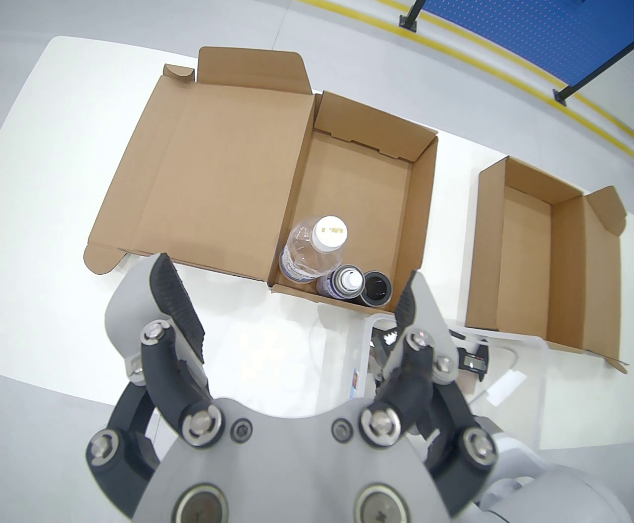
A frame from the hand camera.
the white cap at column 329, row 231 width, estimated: 3.1 centimeters.
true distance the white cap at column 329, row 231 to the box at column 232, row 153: 23.7 centimeters.
